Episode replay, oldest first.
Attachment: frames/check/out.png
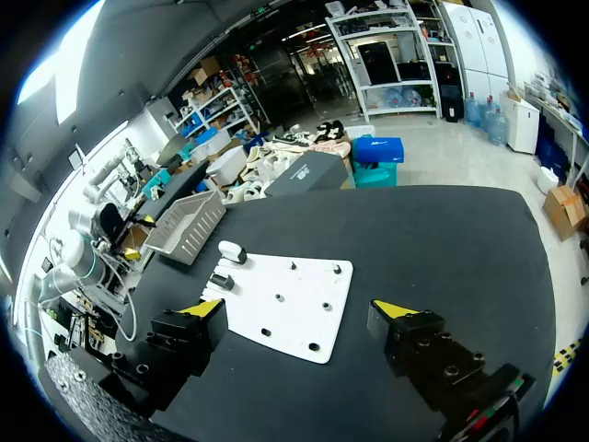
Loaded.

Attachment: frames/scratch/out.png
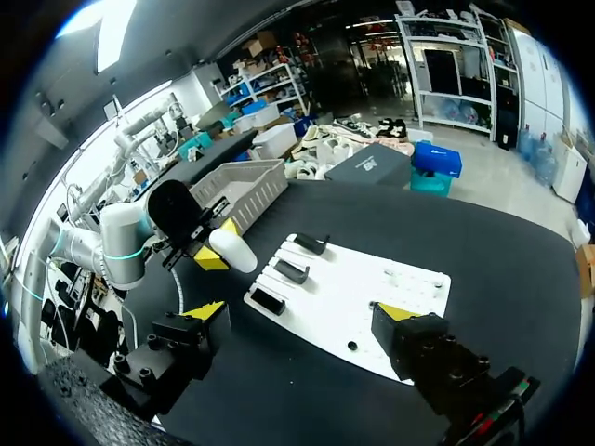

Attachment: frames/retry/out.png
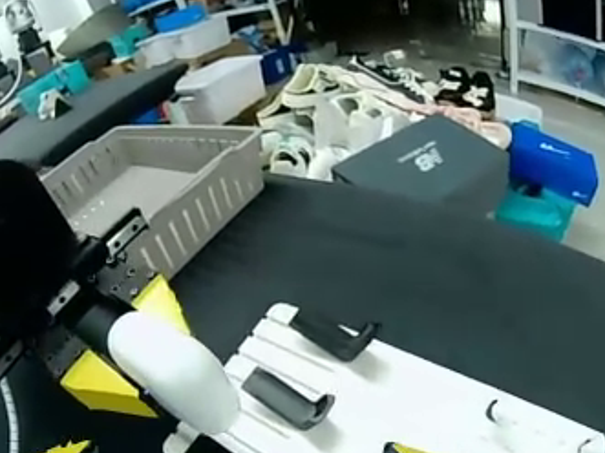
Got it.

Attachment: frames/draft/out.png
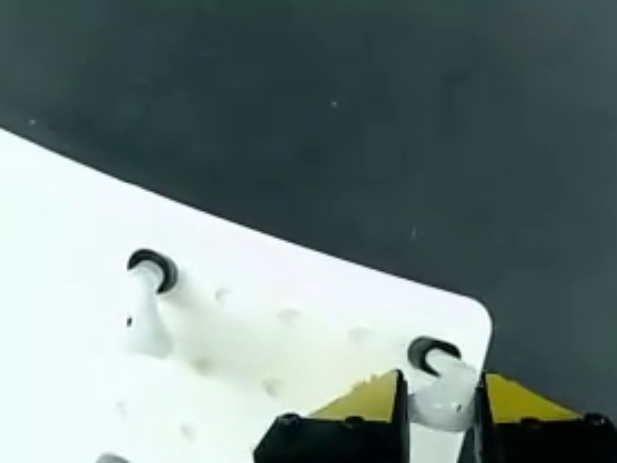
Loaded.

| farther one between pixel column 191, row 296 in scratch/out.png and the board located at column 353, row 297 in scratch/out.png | pixel column 191, row 296 in scratch/out.png |
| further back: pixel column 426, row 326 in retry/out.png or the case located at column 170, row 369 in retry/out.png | pixel column 426, row 326 in retry/out.png |
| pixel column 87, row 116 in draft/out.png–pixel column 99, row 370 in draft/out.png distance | 7.4 cm |
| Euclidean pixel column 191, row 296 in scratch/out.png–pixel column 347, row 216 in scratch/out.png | 37.7 cm |
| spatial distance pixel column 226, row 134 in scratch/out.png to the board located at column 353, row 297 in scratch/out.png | 359.7 cm |
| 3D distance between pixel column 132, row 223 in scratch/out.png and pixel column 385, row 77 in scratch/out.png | 451.2 cm |
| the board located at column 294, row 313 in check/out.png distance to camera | 27.0 cm |
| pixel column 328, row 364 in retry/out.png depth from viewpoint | 27.4 cm |
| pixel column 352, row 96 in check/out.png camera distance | 321.4 cm |
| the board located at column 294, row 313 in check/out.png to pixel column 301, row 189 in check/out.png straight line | 55.1 cm |
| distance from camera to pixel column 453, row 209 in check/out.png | 26.9 cm |
